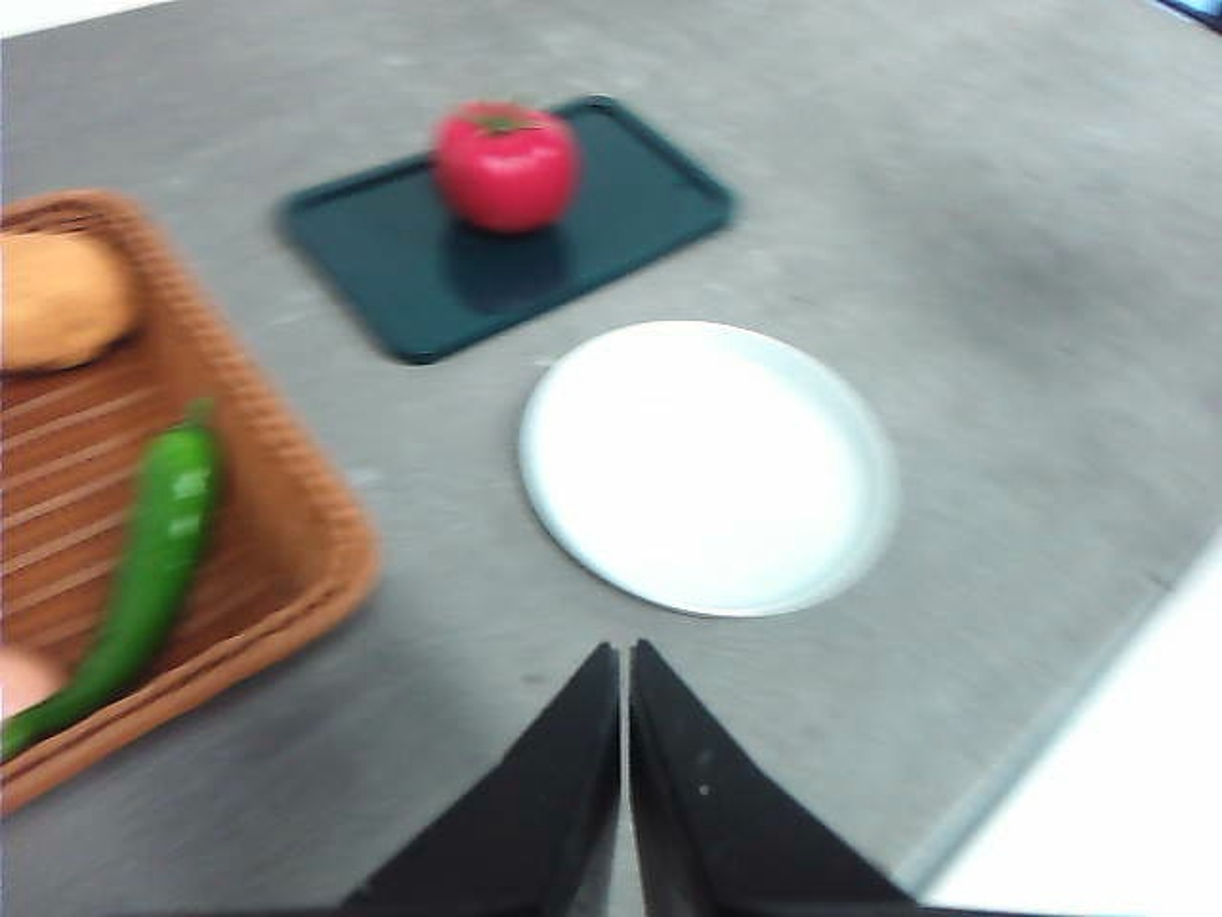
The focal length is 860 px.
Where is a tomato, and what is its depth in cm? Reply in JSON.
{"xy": [508, 165], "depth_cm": 50.8}
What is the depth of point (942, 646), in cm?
41.0
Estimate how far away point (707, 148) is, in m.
0.638
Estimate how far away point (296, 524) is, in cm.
36.2
